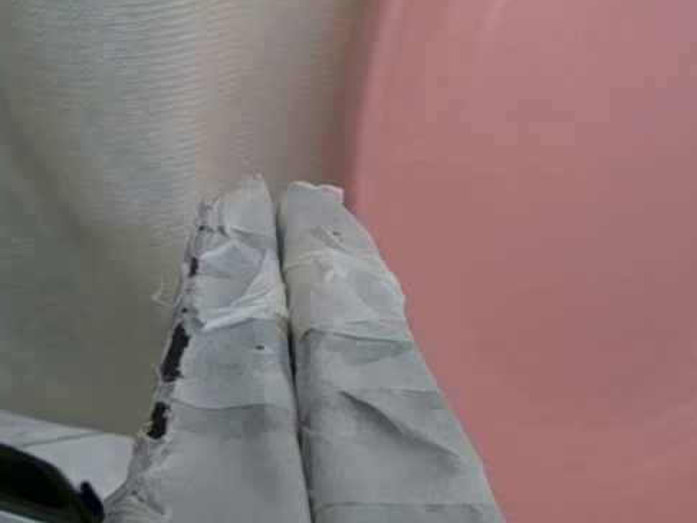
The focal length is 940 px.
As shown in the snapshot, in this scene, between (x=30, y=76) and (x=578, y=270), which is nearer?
(x=30, y=76)

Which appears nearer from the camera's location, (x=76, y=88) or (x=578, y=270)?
(x=76, y=88)

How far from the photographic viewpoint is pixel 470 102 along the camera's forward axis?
0.168 m

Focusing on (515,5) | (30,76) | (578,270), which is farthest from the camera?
(578,270)

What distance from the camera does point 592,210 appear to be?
195mm

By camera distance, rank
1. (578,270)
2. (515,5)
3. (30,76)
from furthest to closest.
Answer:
(578,270), (515,5), (30,76)

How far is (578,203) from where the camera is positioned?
19.2cm

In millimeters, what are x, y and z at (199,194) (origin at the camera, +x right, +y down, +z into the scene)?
(-25, -11, 151)

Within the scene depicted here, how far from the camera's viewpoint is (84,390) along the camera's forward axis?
0.178 m

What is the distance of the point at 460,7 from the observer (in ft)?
0.521

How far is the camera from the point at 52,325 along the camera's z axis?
167 millimetres

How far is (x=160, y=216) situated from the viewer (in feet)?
0.494

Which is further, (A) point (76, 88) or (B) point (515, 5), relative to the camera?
(B) point (515, 5)

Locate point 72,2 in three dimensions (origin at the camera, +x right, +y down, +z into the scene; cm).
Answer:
(-3.9, -3.7, 12.9)

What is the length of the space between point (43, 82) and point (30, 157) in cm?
1.4

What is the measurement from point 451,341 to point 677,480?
7.8 centimetres

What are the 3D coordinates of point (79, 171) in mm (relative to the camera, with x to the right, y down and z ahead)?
(-43, -14, 144)

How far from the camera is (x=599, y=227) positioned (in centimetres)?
19.8

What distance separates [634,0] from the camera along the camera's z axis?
178 mm

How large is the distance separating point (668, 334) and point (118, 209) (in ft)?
0.437

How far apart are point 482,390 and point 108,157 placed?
3.68 inches

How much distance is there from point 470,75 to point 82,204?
7.0 centimetres
